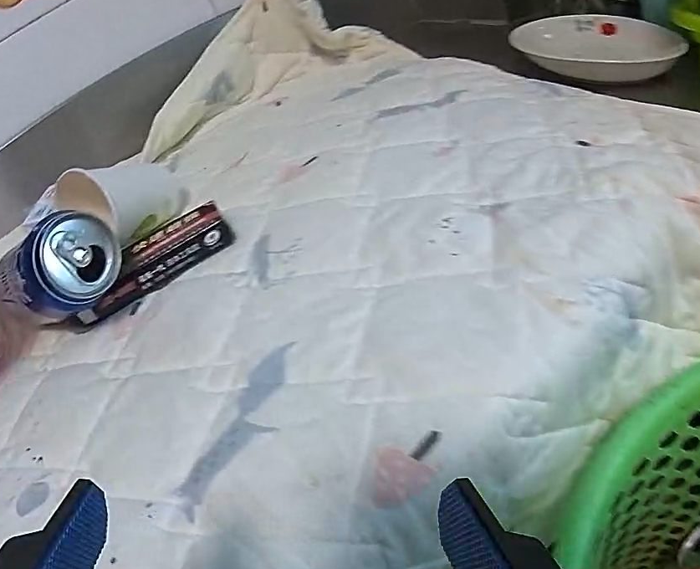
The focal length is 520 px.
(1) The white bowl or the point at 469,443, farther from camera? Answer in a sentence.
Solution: Checking the white bowl against the point at 469,443, the farther from the camera turns out to be the white bowl.
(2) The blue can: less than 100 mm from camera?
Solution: No.
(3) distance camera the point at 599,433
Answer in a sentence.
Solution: The distance between the lens and the point at 599,433 is 235 mm.
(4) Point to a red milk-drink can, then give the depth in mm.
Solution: No red milk-drink can in view, so I can't say.
